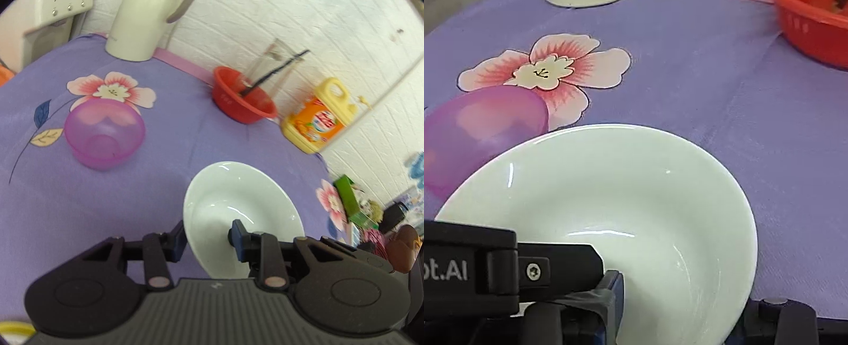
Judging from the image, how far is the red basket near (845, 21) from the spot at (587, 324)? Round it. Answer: The distance is about 30 centimeters.
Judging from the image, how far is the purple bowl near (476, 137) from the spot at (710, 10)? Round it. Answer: The distance is about 28 centimeters.
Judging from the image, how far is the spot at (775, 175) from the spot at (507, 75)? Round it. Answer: The distance is about 26 centimeters.
